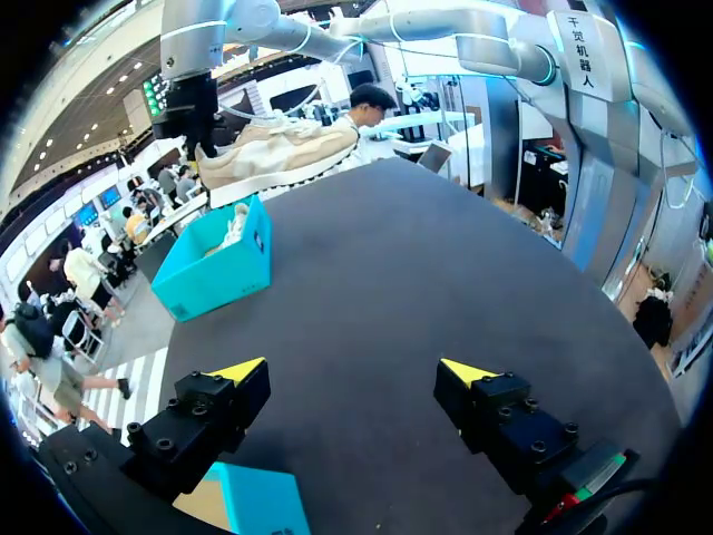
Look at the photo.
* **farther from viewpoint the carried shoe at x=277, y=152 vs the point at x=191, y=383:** the carried shoe at x=277, y=152
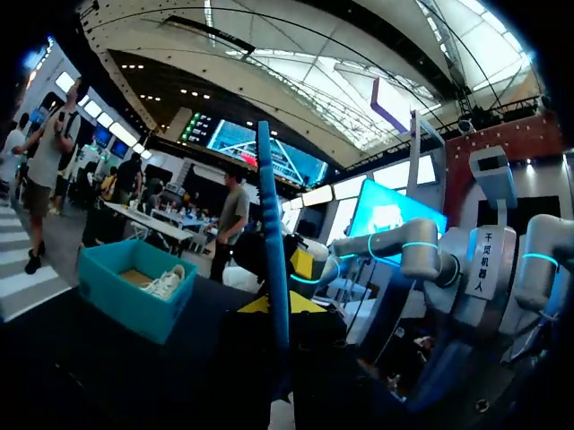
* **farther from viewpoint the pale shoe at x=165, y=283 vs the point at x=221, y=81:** the point at x=221, y=81
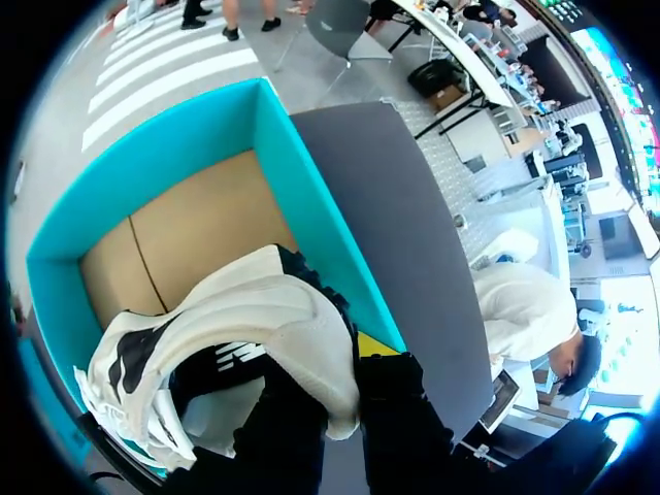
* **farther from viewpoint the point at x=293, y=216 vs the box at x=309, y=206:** the point at x=293, y=216
